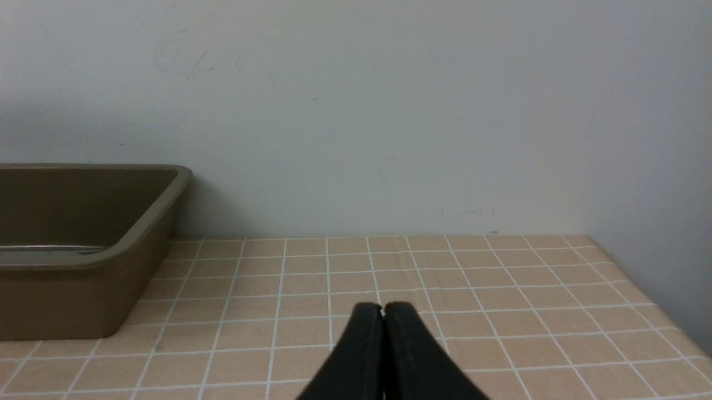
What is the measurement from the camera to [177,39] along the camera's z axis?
1.743 ft

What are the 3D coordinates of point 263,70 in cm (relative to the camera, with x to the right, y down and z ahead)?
(-11.1, -15.0, 54.6)

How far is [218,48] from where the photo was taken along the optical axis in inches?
21.09

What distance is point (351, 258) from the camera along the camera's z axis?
1.864 ft

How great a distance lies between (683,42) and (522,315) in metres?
0.356

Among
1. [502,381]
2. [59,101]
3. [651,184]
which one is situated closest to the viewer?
[502,381]

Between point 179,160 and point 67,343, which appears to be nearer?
point 67,343

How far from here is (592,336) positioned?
0.445 meters

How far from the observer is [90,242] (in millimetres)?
583

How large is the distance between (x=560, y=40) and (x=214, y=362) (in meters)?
0.470

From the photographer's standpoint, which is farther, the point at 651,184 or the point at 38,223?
the point at 651,184

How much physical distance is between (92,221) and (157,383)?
0.272 metres

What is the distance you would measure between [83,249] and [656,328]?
60.0 centimetres

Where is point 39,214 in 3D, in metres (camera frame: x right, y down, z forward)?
(-0.367, 0.006, 0.568)

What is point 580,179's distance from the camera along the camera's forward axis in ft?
2.004

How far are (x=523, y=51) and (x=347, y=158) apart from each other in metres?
0.225

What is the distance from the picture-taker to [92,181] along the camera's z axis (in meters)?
0.560

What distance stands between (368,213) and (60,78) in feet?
1.205

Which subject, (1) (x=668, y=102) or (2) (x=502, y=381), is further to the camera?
(1) (x=668, y=102)

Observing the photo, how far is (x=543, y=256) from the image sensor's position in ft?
1.914

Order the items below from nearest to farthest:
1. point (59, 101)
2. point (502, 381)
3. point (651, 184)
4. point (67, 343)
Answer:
point (502, 381)
point (67, 343)
point (59, 101)
point (651, 184)

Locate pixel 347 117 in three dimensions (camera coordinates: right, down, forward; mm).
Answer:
(-22, -104, 568)

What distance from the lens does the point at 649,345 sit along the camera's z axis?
0.437 meters
